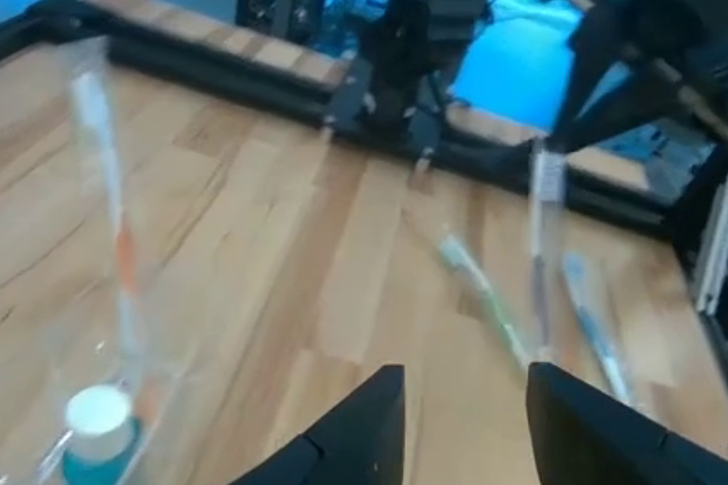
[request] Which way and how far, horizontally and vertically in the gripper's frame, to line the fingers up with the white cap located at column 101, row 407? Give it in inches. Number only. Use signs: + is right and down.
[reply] (-5.3, 2.5)
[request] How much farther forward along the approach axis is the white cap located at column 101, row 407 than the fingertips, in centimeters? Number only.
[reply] 8.8
